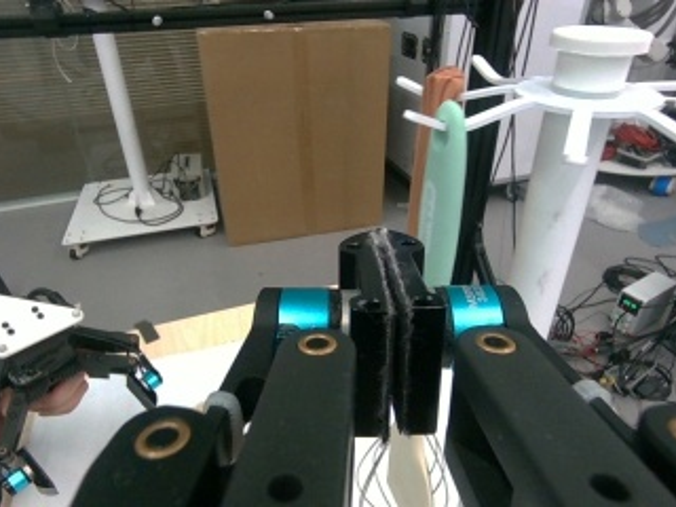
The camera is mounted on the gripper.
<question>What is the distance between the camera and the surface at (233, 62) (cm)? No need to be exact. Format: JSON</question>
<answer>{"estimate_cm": 166}</answer>
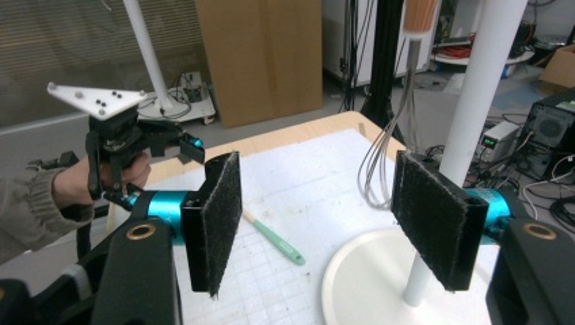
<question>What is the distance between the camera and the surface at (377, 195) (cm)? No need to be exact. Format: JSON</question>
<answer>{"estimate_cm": 49}</answer>
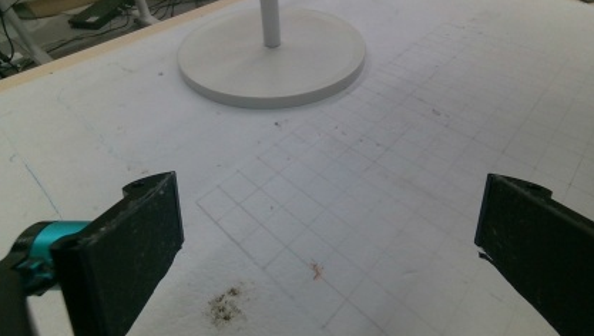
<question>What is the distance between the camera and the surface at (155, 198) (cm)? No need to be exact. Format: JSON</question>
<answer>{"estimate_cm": 8}</answer>
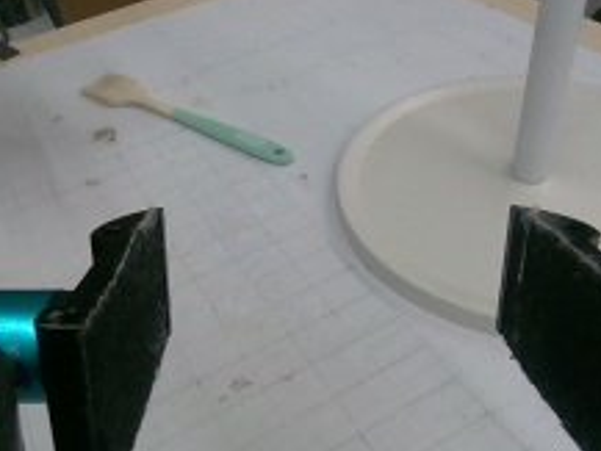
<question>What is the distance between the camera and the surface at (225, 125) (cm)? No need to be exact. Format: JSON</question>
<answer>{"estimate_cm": 40}</answer>
